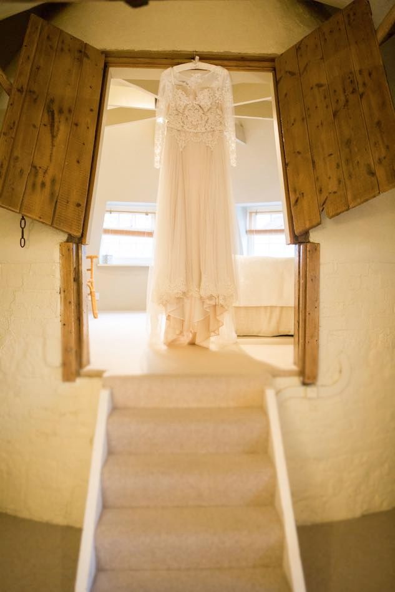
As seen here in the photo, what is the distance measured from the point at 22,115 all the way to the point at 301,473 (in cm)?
252

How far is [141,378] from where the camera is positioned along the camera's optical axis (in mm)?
2141

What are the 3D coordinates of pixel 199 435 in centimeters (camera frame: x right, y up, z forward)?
(1, -72, 197)

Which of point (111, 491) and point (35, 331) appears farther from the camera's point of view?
point (35, 331)

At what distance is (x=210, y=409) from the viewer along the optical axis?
2.10m

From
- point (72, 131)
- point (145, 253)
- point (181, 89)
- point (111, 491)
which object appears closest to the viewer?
point (111, 491)

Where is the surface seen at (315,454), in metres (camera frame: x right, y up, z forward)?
(0.68, -0.92, 2.21)

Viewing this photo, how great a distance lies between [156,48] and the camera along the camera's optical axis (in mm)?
2328

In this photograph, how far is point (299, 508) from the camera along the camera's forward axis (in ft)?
7.16

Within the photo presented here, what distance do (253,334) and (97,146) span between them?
6.69 feet

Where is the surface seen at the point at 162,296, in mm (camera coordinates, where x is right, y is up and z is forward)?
(-244, -7, 2662)

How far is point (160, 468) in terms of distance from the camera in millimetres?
1829

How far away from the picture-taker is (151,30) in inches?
91.7

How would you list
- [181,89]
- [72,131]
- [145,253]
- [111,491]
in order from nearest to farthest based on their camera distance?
[111,491] → [72,131] → [181,89] → [145,253]

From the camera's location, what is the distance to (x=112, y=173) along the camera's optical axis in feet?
19.1

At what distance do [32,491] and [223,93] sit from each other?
110 inches

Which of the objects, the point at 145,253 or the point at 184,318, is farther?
the point at 145,253

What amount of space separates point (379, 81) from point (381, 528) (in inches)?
95.9

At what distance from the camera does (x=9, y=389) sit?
2.24m

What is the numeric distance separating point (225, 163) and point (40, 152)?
1295 mm

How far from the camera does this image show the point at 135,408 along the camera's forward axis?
6.93 ft

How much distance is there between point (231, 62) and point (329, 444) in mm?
2400

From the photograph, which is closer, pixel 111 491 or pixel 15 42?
pixel 111 491
